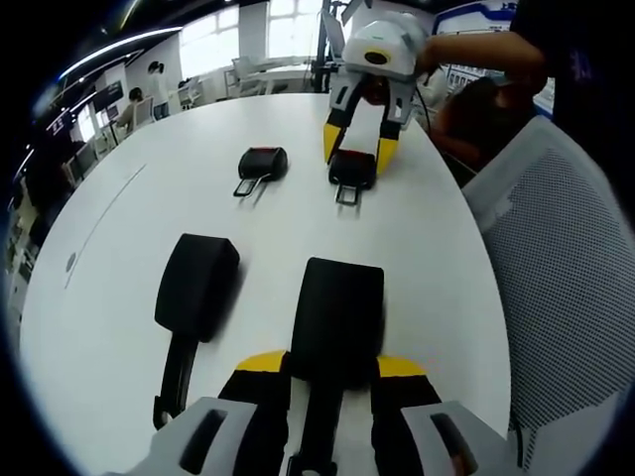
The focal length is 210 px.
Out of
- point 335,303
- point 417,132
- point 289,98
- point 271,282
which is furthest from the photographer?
point 289,98

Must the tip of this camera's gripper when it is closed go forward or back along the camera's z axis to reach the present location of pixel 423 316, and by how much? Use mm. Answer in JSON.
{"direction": "forward", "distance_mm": 32}

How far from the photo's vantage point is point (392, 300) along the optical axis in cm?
15.5

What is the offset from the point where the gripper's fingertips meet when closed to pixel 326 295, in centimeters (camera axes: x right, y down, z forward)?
(-0.3, -3.3, 0.8)

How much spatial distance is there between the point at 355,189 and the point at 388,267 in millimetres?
98

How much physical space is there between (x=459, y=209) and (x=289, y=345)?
0.803 feet

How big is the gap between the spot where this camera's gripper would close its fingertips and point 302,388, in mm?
36

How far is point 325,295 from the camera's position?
124 mm

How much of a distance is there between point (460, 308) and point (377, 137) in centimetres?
30.5

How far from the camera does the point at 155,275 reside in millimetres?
154

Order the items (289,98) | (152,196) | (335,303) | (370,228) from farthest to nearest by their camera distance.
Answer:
1. (289,98)
2. (152,196)
3. (370,228)
4. (335,303)

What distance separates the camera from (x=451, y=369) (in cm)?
12.3

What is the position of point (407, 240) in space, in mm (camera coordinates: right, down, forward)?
(77, -12, 189)

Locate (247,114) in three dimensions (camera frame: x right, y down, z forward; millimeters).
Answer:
(-187, -329, 393)

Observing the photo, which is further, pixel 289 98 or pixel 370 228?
pixel 289 98

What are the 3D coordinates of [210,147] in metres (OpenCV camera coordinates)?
(-0.203, -0.185, 0.293)

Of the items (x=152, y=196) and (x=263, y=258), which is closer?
(x=263, y=258)

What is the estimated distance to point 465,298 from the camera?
0.513 feet

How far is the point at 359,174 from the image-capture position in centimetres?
21.6

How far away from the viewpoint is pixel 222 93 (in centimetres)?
291.3

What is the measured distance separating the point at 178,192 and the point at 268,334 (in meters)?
0.227

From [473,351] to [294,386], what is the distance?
0.145m

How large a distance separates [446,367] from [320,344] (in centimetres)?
10.3

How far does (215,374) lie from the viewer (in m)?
0.115

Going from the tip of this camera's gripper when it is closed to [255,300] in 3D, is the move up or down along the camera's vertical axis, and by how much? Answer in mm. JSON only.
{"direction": "up", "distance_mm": 22}

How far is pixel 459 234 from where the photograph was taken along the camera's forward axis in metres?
0.199

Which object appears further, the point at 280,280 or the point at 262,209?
the point at 262,209
